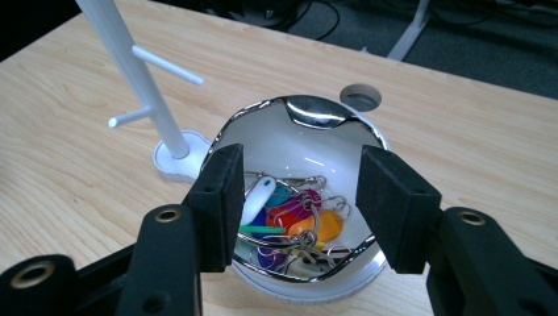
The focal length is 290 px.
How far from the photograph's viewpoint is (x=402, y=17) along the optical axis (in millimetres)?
1503

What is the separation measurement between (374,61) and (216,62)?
0.22m

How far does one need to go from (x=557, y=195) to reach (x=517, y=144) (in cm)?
5.9

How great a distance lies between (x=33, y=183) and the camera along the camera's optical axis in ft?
1.05

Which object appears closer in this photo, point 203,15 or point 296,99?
point 296,99

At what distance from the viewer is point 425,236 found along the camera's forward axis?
7.6 centimetres

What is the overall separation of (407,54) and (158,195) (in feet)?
4.51

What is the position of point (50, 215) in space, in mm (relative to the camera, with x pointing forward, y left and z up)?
(293, 235, -59)

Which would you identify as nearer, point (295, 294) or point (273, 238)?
point (273, 238)

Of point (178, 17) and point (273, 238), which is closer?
point (273, 238)

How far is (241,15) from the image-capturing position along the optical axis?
1.59m

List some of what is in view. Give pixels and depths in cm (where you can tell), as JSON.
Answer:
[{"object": "bowl", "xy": [309, 128]}, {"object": "stand", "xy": [141, 74], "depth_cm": 22.0}]

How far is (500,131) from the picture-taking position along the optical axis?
0.30m

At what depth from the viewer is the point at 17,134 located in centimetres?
36.7

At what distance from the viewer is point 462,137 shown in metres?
0.30

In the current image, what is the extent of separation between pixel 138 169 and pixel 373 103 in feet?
0.92

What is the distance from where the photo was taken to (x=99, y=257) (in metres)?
0.26

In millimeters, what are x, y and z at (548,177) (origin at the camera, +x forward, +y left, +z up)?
(267, -253, -18)
